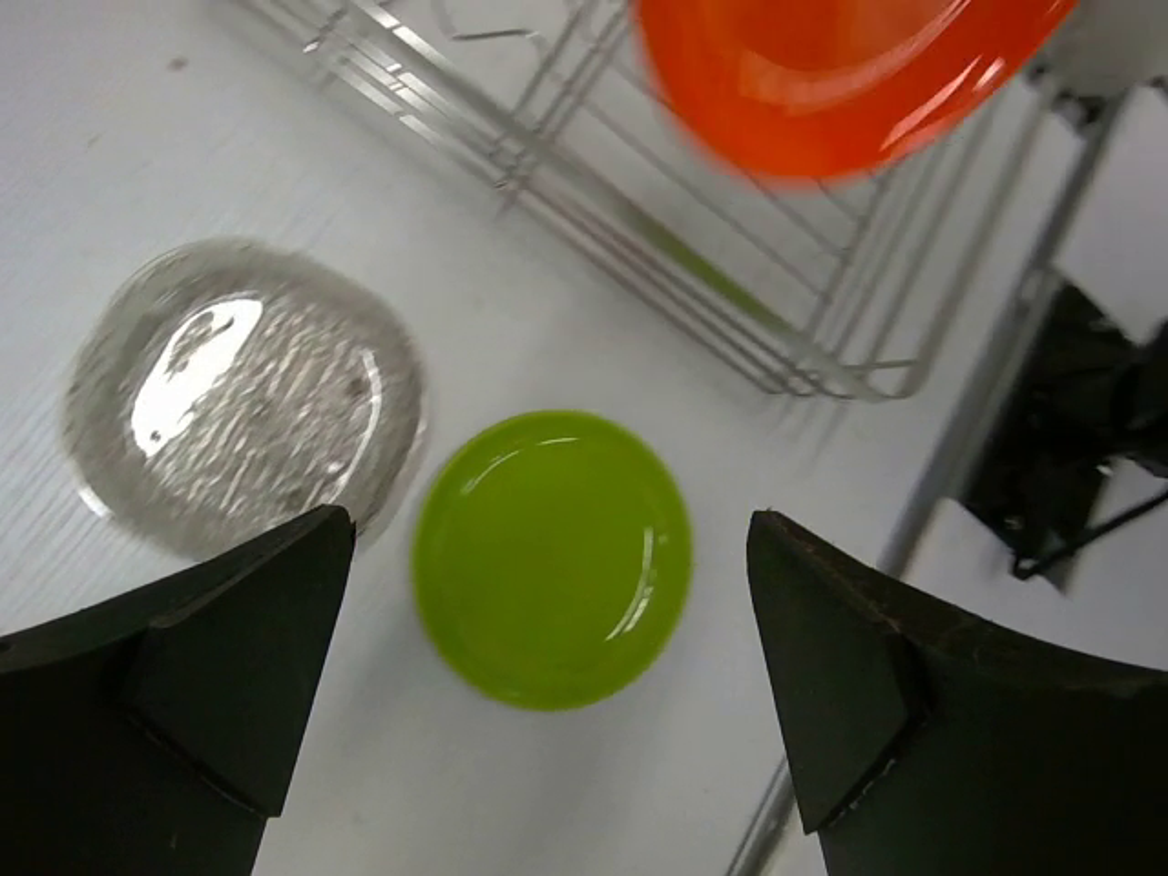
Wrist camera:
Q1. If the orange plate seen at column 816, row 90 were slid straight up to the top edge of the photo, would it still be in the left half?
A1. No

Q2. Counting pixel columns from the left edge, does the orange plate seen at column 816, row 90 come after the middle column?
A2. Yes

